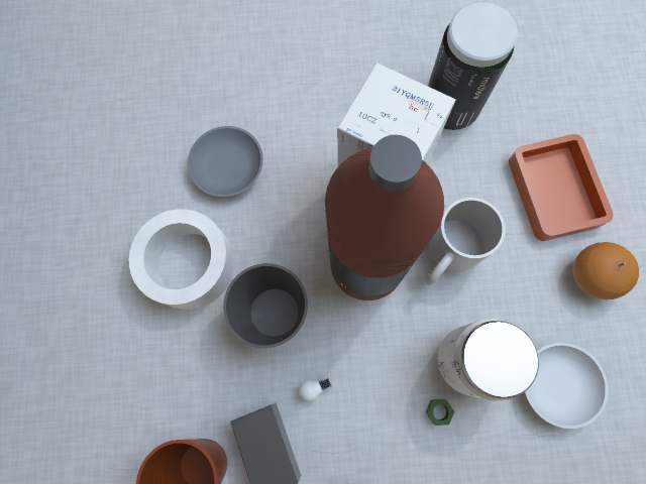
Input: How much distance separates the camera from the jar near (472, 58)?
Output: 48.9 centimeters
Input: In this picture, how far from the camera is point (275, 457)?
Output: 50.4 centimeters
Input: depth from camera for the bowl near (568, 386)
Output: 54.7 centimeters
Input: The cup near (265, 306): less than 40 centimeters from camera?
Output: no
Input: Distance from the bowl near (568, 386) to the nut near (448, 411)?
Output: 13.8 centimeters
